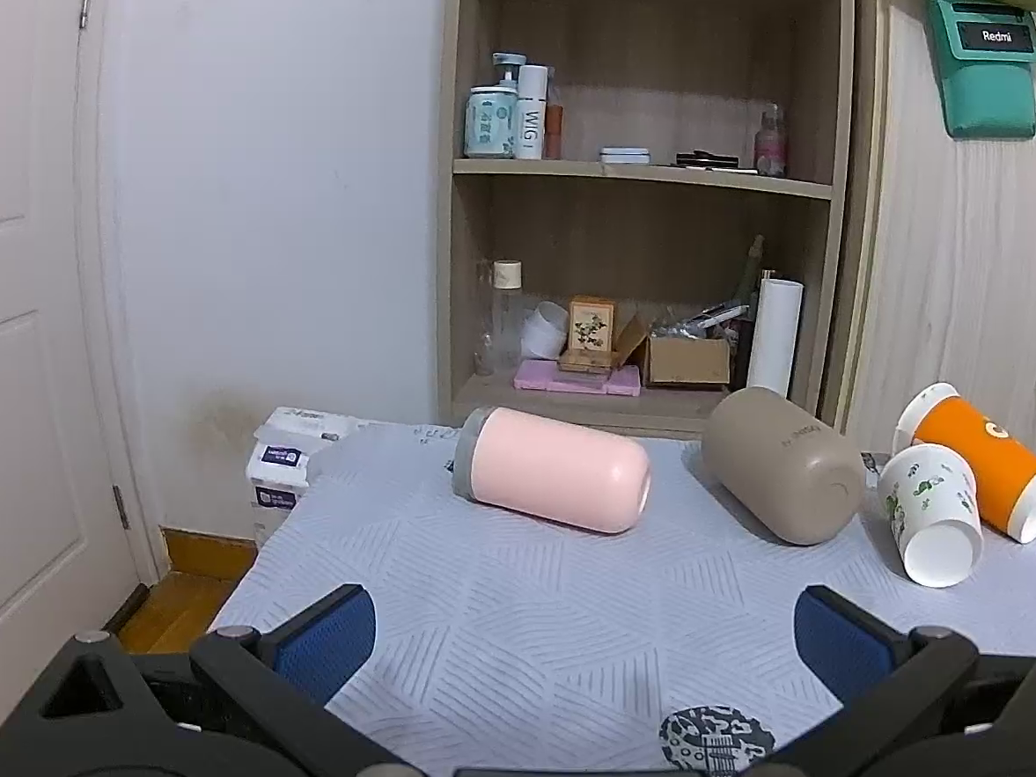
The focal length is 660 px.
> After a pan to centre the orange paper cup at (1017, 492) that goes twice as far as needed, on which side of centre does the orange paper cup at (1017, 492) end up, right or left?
Left
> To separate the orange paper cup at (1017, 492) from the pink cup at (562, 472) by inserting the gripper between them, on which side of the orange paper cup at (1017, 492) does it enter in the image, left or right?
Left
